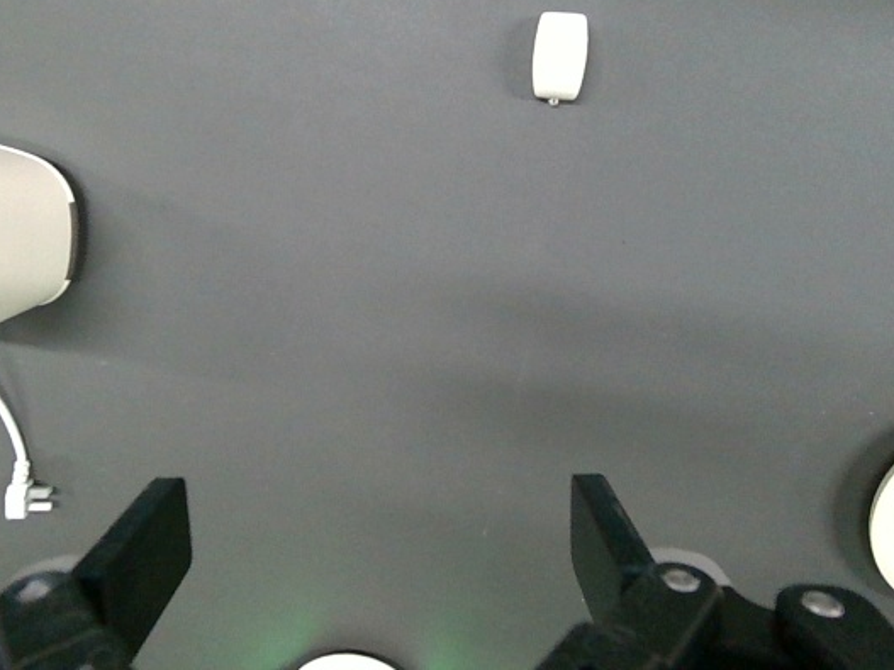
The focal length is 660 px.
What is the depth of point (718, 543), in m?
0.60
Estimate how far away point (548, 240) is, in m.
0.55
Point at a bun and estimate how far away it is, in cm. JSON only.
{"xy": [560, 56], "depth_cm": 48.0}
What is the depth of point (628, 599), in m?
0.10
